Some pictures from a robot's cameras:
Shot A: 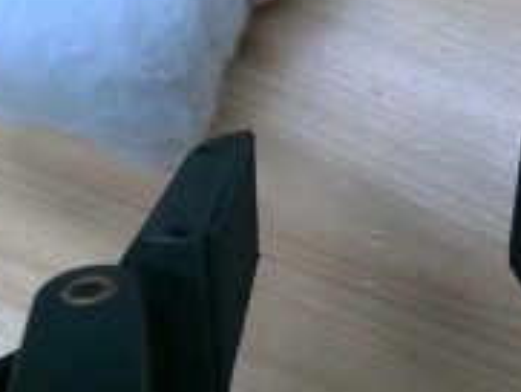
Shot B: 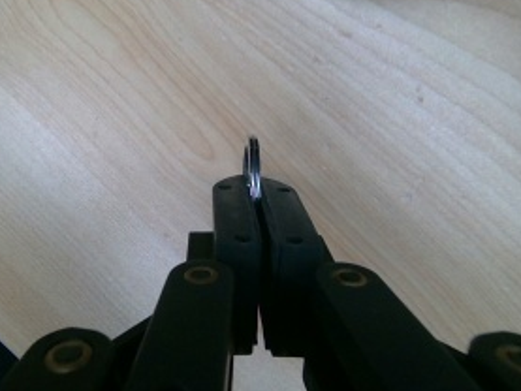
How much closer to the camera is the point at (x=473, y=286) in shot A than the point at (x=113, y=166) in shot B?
5.8 cm

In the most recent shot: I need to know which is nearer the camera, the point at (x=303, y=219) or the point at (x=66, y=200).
The point at (x=303, y=219)

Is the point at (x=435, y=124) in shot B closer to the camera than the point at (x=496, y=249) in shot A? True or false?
False

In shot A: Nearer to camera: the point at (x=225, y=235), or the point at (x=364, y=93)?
The point at (x=225, y=235)

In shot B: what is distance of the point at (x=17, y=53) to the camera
17.7 cm

